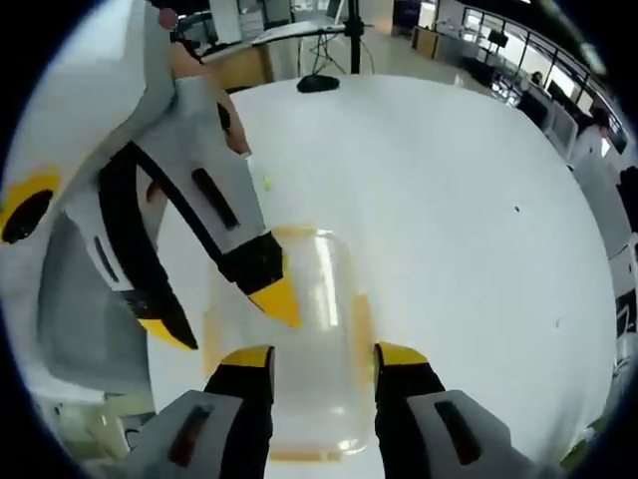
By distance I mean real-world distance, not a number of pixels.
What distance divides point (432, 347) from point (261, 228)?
203mm

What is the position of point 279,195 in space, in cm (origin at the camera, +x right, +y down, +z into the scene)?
(-5.7, -6.6, 26.6)

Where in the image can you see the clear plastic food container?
(309, 339)

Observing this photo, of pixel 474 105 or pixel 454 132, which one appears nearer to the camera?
pixel 454 132

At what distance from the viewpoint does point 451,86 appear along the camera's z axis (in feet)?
1.470

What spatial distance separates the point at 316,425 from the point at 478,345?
19.6cm

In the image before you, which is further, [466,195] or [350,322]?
[466,195]

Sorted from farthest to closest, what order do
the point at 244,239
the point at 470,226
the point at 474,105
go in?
1. the point at 474,105
2. the point at 470,226
3. the point at 244,239

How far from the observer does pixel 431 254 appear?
0.220 metres

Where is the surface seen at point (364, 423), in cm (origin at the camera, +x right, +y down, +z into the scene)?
(4.1, 17.8, 15.0)

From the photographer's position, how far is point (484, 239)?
0.729 ft

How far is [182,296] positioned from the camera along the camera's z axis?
8.49 inches

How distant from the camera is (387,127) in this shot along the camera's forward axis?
32.2 centimetres

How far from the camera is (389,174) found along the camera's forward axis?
0.272 meters

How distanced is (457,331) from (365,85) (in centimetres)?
54.9

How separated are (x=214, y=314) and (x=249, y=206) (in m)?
0.188

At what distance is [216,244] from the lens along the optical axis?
69 mm

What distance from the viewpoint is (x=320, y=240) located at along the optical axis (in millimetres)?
235
